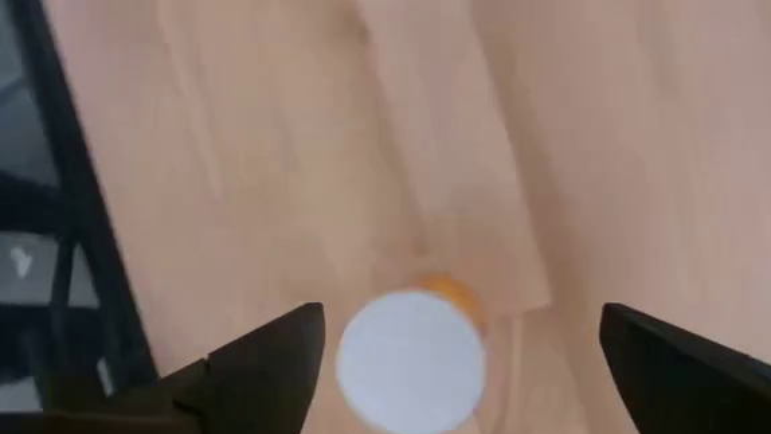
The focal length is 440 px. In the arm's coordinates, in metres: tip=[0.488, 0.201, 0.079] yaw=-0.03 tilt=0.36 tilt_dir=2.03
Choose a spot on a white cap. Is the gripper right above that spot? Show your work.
White cap: at (409, 363)
Going straight down, the gripper lands at: (473, 306)
Gap right in the picture ≈ -0.018 m
Gap up in the picture ≈ -0.017 m
Picture right, in the arm's axes = (cos(yaw), sin(yaw)) = (cos(-0.03), sin(-0.03)) = (1.000, -0.030)
Picture up, in the arm's axes = (-sin(yaw), cos(yaw)) = (0.030, 1.000)
Move = gap right × picture right + gap up × picture up = -0.018 × (1.000, -0.030) + (-0.017) × (0.030, 1.000) = (-0.019, -0.016) m
New position = tip + move = (0.488, 0.201) + (-0.019, -0.016) = (0.469, 0.185) m
Distance to move = √((-0.019)² + (-0.016)²) = 0.025 m
Lined up (within 0.02 m)? 0.025 ≥ 0.02, so no
